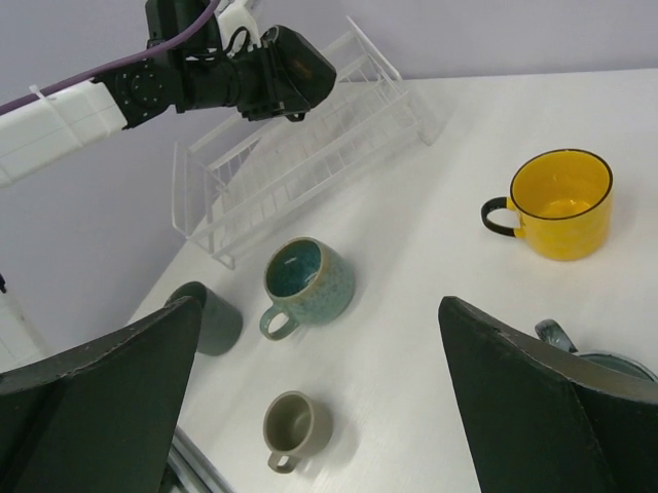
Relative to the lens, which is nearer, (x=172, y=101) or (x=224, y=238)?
(x=172, y=101)

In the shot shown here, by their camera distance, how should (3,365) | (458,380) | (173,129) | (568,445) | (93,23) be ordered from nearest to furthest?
(568,445) < (458,380) < (3,365) < (93,23) < (173,129)

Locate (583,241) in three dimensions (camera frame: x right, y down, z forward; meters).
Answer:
(0.254, -0.008, 0.398)

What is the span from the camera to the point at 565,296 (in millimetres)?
412

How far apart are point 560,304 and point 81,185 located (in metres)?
0.78

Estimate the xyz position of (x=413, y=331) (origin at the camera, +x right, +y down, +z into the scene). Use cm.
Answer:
(10.0, 9.6, 47.6)

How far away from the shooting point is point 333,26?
29.15 inches

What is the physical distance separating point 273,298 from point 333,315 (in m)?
0.08

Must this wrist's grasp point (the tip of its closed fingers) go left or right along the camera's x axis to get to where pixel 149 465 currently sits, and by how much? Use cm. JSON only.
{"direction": "left", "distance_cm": 4.4}

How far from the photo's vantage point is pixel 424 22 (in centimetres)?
63.5

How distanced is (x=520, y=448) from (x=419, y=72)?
0.74 meters

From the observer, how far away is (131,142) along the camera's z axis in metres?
0.77

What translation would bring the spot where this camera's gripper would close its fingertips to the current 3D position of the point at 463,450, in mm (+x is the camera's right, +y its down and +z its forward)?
(133, 173, 235)

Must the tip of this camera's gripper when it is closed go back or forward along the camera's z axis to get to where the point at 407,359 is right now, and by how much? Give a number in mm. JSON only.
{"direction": "forward", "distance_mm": 312}

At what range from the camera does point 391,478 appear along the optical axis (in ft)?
1.32

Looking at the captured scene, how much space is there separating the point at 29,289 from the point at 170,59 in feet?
1.73

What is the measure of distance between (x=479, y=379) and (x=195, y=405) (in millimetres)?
560

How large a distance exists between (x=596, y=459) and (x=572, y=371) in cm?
2.0

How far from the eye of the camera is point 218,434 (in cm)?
53.5

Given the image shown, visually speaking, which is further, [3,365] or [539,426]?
[3,365]

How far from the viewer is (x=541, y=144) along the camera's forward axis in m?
0.53

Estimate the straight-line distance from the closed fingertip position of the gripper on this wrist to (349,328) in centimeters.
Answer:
38.5

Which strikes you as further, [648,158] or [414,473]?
[648,158]

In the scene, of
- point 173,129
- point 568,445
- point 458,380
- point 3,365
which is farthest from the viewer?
point 173,129

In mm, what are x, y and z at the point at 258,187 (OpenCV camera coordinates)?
(-140, -124, 801)

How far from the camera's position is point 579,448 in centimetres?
6.9

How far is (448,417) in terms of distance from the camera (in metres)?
0.41
